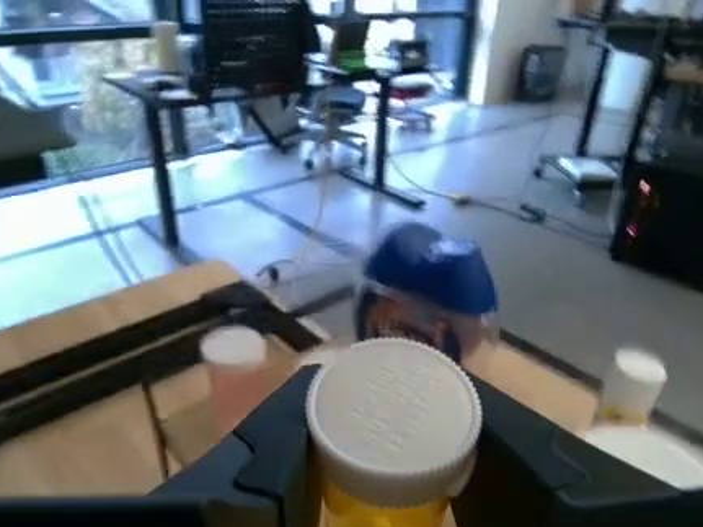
To fit around the white cap at [392, 398], the fingers should spread 0.025 meters.
Of the blue-lidded jar and the white cap at [392, 398], the shallower in depth is the white cap.
